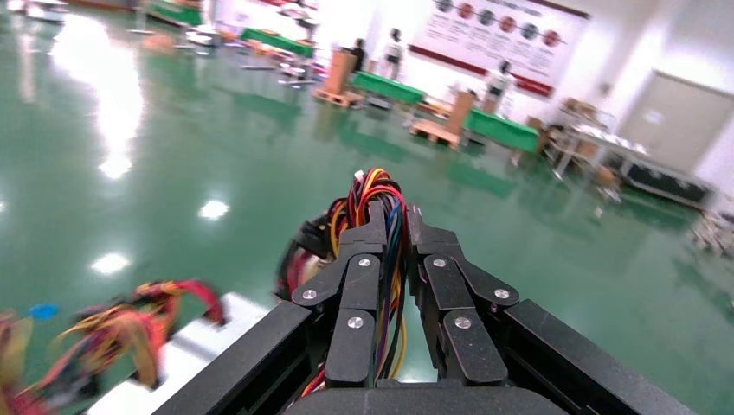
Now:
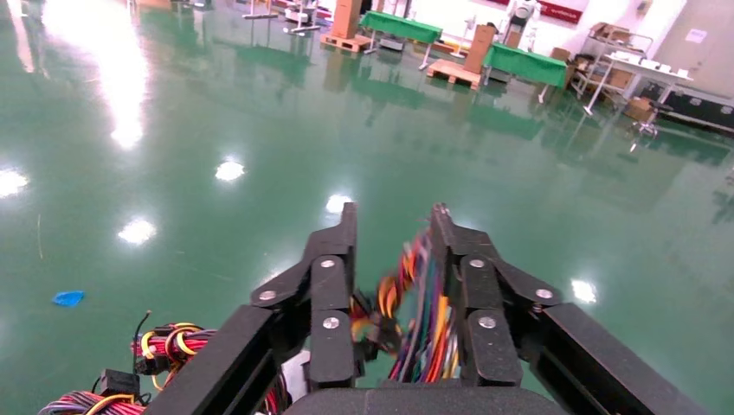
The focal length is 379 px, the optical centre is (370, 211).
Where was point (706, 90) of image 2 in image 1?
[665, 165]
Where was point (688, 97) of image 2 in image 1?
[649, 170]
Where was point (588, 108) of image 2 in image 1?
[559, 174]
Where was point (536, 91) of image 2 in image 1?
[511, 154]
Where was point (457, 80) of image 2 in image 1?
[438, 140]
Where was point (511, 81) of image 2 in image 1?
[489, 144]
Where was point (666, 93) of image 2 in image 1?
[628, 166]
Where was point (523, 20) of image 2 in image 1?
[499, 90]
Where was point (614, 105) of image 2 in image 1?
[583, 173]
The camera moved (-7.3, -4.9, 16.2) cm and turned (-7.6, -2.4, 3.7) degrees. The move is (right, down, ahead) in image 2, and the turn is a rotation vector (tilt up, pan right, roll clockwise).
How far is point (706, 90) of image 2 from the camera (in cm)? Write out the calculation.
In image 1: (665, 165)
Lens distortion: small
Without the rotation = (665, 165) rotated by (7.6, 2.4, -3.7) degrees = (695, 89)
Shift in x = 695 - 706 = -11 px
Pixels from centre = 695 - 370 = 325 px
Depth = (focal length · move right - pixels from centre · move ahead) / shift = (379 · (-7.3) - 325 · 16.2) / (-11) = (-2766.7 - 5265) / (-11) = -8031.7 / (-11) = 730.2 cm
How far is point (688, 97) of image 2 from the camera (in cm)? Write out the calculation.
In image 1: (649, 170)
Lens distortion: small
Without the rotation = (649, 170) rotated by (7.6, 2.4, -3.7) degrees = (677, 96)
Shift in x = 677 - 688 = -11 px
Pixels from centre = 677 - 370 = 307 px
Depth = (focal length · move right - pixels from centre · move ahead) / shift = (379 · (-7.3) - 307 · 16.2) / (-11) = (-2766.7 - 4973.4) / (-11) = -7740.1 / (-11) = 703.6 cm
